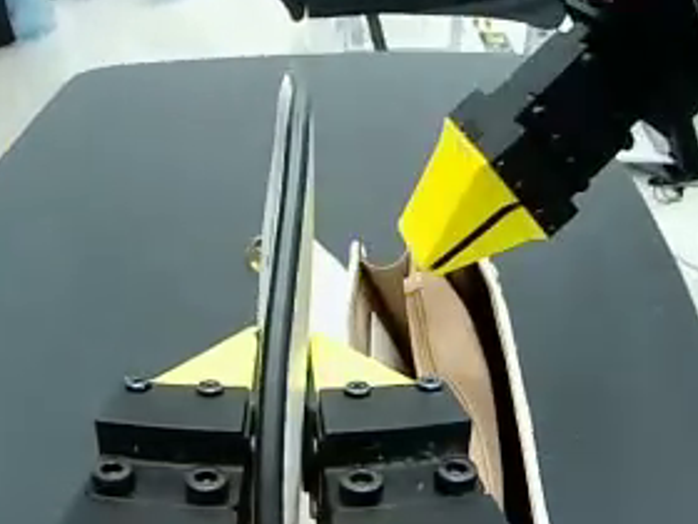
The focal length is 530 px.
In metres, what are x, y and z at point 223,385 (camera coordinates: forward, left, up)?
(0.096, 0.023, -0.024)

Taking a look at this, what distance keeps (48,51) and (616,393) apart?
351.9cm

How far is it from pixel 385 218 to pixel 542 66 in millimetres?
313

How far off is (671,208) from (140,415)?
1.948 metres

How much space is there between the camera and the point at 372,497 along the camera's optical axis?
75 mm

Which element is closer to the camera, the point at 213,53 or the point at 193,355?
the point at 193,355

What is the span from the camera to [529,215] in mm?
167

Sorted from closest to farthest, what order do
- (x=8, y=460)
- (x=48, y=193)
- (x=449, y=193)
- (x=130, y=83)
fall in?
(x=449, y=193) < (x=8, y=460) < (x=48, y=193) < (x=130, y=83)

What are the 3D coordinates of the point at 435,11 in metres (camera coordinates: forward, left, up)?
(0.987, -0.188, 0.503)

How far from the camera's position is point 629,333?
1.193 feet

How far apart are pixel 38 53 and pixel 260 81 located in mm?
3026

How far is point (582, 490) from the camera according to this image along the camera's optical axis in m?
0.288

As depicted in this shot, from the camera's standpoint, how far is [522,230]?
0.171m

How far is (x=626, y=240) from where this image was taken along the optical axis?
426 millimetres

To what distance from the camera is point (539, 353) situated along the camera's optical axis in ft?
1.183

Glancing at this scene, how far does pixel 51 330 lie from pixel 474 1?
3.183 ft

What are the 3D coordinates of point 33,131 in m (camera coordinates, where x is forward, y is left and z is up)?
(0.576, 0.404, 0.154)

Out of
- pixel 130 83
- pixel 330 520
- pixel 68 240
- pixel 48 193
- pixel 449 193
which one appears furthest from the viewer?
pixel 130 83

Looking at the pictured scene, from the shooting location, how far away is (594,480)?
292 mm

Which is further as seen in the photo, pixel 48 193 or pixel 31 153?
pixel 31 153

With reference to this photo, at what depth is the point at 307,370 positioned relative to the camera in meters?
0.110

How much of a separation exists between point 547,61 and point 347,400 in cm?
11.9

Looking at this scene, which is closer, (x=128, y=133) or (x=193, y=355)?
(x=193, y=355)
